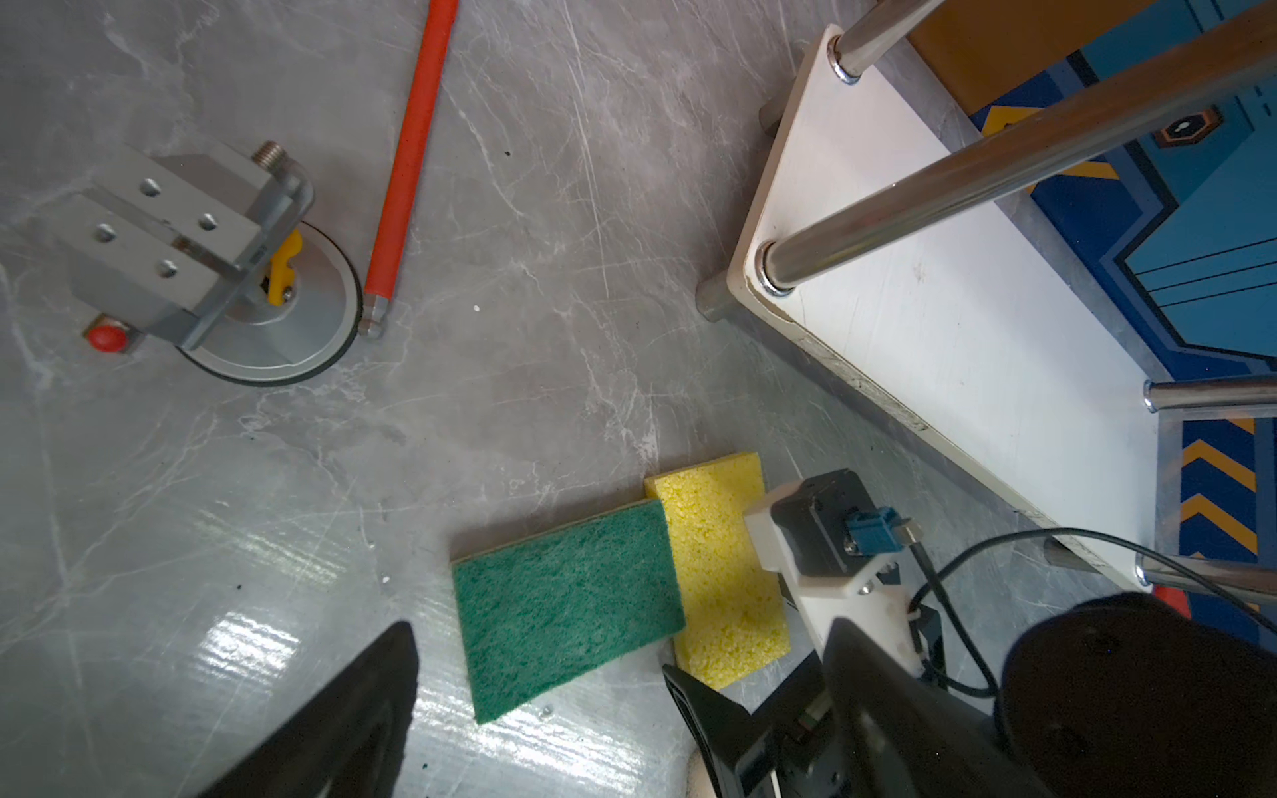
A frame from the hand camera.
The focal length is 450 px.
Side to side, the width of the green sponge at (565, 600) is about 68 mm.
